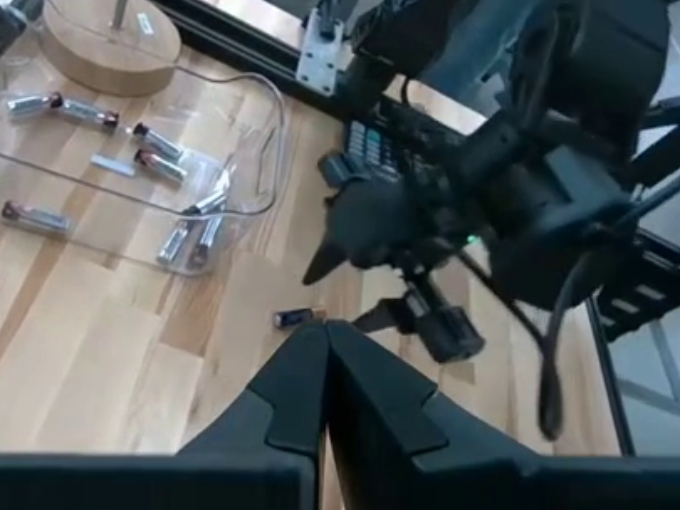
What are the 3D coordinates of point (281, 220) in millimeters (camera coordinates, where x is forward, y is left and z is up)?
(546, 60, 35)

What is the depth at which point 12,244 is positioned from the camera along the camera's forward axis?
1.284 ft

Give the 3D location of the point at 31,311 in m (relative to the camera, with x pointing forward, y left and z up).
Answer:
(0.372, 0.224, -0.041)

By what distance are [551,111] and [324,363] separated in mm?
280

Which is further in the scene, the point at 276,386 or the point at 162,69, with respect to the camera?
the point at 162,69

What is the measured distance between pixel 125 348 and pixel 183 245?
0.111 metres

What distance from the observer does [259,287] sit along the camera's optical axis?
48.7cm

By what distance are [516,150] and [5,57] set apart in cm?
46.4

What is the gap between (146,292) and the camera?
0.427 m

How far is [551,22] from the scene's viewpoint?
1.051ft

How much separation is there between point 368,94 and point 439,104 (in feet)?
0.585

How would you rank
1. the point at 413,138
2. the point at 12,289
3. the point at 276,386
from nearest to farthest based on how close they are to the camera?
the point at 276,386
the point at 12,289
the point at 413,138

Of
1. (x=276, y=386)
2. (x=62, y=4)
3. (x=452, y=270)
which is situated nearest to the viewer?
(x=276, y=386)

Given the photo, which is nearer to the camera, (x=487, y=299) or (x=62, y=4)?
(x=62, y=4)

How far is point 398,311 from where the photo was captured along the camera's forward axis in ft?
1.296

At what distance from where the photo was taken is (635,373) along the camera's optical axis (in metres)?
2.339

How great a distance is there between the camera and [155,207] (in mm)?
476

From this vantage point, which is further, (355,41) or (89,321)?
(355,41)

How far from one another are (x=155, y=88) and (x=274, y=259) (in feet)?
0.740

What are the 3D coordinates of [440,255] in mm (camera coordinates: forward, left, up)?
(382, -68, 0)

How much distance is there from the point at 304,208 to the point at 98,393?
285mm

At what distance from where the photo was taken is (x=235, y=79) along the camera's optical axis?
63.7cm

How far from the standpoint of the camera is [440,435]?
0.210ft
